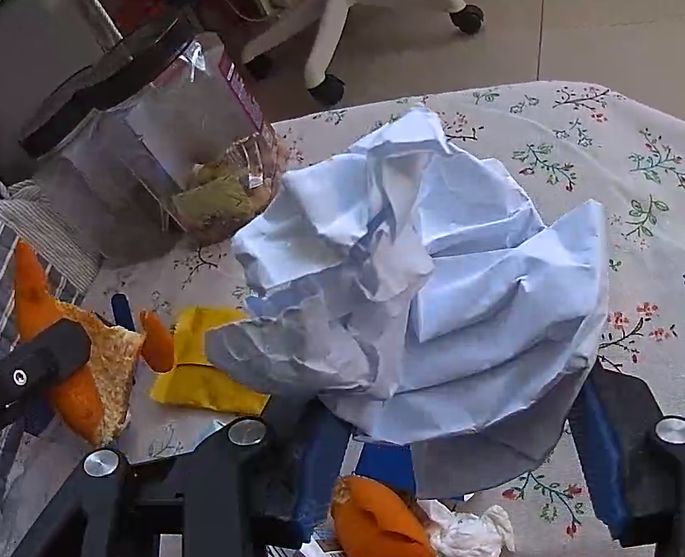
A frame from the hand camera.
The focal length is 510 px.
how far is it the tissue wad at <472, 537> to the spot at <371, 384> 139 mm
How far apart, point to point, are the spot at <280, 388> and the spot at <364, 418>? 16 mm
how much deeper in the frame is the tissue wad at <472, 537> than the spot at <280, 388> 94 mm
